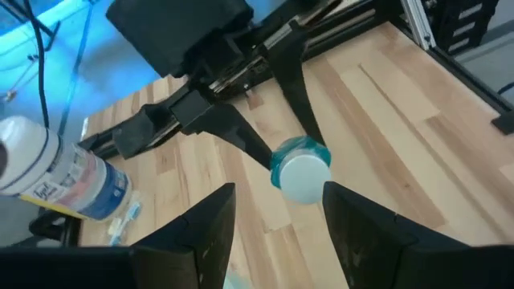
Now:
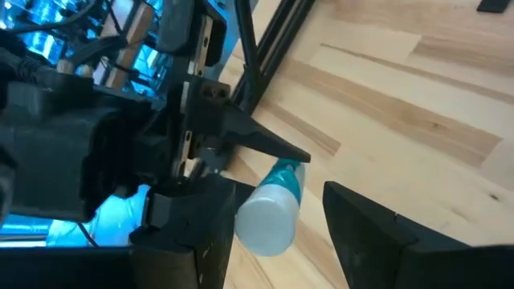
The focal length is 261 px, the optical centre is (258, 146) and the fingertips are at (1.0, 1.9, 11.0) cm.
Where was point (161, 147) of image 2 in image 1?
[240, 57]
